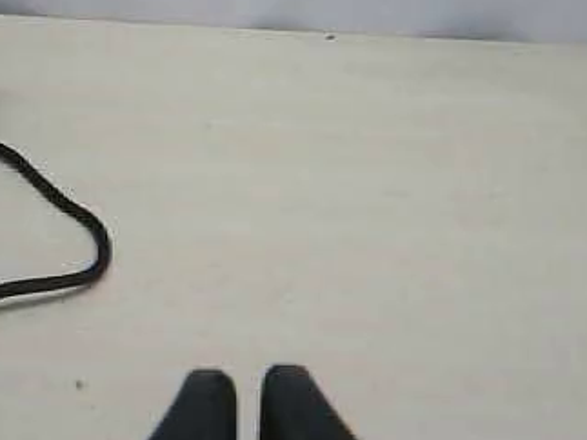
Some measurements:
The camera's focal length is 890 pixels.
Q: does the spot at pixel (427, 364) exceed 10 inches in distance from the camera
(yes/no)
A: Yes
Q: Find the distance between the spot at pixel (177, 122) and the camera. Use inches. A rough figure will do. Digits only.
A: 23
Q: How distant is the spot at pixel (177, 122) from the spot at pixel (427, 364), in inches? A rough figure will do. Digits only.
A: 10
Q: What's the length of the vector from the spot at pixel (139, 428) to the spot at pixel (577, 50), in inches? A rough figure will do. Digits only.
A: 22
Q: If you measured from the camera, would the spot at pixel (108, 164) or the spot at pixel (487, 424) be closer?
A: spot at pixel (487, 424)
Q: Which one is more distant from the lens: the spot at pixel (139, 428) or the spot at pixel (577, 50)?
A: spot at pixel (577, 50)
